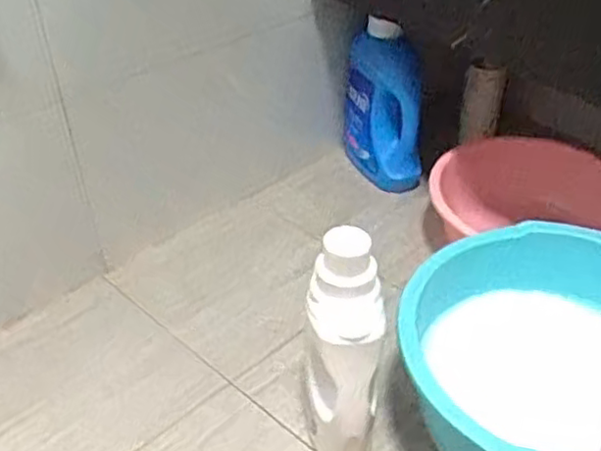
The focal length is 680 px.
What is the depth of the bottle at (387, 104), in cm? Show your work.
Edge pixels: (382, 18), (381, 190)
Actual size ≈ 30.2 cm
Size in pixels = √((382 - 381)² + (190 - 18)²) = 172 px
Distance from the camera = focal length × actual size / size in pixels = 680 × 30.2 / 172 = 119.4 cm
